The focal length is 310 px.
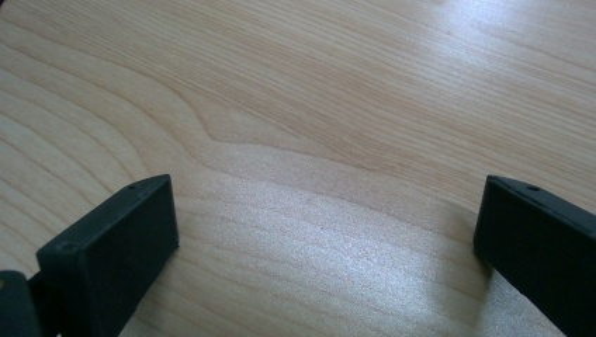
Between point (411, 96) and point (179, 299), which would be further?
point (411, 96)

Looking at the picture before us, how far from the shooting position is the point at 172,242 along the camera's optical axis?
9.2cm

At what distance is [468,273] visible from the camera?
0.316ft

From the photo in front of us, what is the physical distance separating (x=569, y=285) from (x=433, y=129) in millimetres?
69

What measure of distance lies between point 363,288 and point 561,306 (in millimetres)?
47

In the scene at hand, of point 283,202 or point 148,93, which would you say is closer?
point 283,202

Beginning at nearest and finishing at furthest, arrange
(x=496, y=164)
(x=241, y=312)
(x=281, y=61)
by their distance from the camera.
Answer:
(x=241, y=312), (x=496, y=164), (x=281, y=61)

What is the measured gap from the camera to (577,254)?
6.0 centimetres

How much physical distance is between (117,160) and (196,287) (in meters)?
0.06

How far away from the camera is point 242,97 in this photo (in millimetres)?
125

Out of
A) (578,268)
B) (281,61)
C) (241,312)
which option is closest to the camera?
(578,268)

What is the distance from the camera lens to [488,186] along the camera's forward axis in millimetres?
81

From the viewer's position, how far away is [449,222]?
10.3 centimetres

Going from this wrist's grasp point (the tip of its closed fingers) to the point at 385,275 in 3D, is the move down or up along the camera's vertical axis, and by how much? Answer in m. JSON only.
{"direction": "down", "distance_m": 0.025}

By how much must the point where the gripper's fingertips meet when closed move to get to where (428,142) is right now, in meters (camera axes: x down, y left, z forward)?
(-0.018, -0.041, 0.004)

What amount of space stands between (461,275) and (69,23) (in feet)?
0.65

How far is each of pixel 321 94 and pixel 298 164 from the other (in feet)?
0.11

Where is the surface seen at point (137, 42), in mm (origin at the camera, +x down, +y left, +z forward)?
(-58, 73, 138)

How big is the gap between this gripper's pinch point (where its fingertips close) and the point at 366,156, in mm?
21

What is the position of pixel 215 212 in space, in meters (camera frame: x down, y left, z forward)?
(0.015, 0.028, 0.104)

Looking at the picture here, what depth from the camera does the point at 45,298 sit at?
2.11 inches

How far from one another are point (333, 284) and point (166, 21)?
138mm

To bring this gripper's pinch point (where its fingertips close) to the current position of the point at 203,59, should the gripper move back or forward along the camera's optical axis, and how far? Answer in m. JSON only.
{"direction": "forward", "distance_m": 0.021}

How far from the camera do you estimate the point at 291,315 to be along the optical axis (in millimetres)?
91

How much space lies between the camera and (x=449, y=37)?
0.458ft

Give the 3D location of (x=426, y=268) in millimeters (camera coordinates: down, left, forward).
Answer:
(32, -41, 97)

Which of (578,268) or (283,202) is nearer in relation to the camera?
(578,268)
